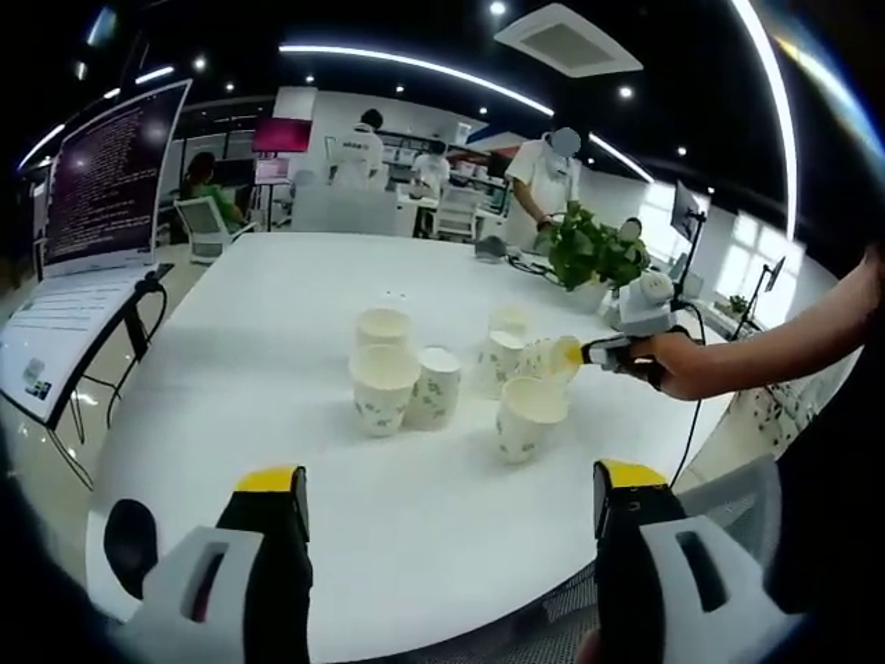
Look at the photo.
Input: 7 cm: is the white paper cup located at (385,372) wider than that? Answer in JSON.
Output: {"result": false}
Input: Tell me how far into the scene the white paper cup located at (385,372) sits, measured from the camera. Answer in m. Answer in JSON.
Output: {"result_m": 0.291}
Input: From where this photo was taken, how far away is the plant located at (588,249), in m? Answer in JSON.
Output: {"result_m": 0.743}
